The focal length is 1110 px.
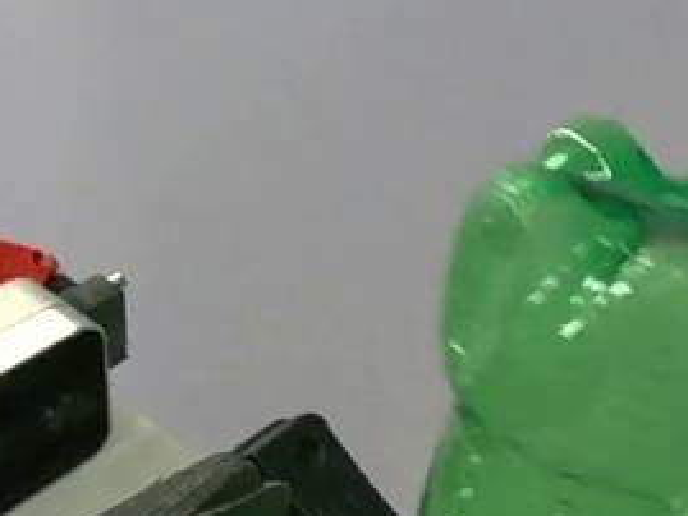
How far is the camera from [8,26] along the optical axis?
0.736 metres

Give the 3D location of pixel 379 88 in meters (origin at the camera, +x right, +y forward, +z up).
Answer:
(0.028, 0.789, 0.116)

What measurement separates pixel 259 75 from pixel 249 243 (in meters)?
0.111

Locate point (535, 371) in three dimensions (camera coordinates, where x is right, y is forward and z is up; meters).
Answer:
(0.025, 0.145, -0.015)

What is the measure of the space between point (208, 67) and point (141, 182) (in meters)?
0.086

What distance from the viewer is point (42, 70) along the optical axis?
74.0cm

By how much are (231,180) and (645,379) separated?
641mm

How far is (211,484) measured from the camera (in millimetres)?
134

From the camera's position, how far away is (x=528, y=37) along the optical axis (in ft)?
2.670

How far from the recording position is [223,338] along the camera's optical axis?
76.4 centimetres

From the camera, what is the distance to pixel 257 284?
770mm

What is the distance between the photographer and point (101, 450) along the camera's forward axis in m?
0.272

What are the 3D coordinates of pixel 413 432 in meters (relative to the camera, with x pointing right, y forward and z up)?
(0.050, 0.794, -0.125)

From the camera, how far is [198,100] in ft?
2.495

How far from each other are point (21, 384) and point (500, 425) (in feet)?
0.421

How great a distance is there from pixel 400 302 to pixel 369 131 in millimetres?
120

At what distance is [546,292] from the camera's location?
5.59 inches

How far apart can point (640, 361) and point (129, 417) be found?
0.169 meters
